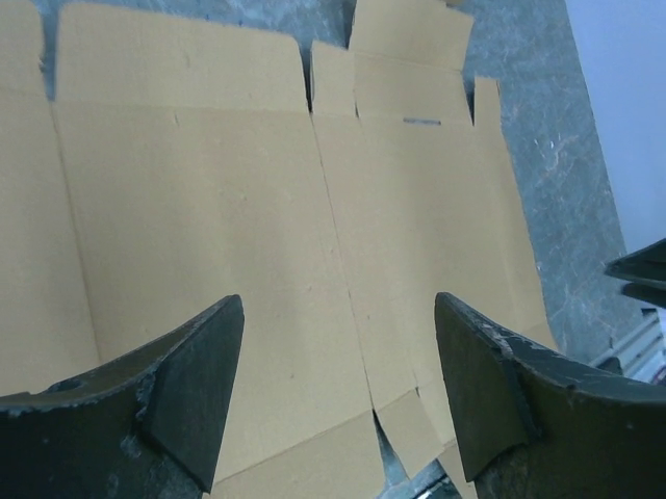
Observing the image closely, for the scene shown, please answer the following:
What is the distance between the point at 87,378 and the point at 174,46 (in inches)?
10.90

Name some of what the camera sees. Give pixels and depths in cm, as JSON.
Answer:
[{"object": "sheet", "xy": [209, 208], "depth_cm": 28.4}]

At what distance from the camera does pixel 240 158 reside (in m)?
0.303

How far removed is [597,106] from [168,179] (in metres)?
0.782

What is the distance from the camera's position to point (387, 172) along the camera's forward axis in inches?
15.41

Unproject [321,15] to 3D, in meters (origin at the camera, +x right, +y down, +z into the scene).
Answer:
(-0.017, -0.216, 0.372)

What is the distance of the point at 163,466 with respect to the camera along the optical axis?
82 millimetres

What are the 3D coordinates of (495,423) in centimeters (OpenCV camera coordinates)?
(3.4, 3.8, 8.8)

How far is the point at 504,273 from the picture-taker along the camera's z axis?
1.571 feet

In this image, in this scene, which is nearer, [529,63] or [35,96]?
[35,96]

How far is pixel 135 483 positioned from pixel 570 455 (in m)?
0.074

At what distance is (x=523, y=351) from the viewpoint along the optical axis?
0.291 ft

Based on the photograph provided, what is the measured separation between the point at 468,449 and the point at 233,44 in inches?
12.59

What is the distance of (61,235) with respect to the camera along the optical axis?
0.230 metres

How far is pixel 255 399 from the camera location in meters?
0.281

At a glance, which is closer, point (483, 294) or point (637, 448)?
point (637, 448)

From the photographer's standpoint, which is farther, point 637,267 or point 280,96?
point 637,267

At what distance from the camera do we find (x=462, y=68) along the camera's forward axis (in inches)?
19.49
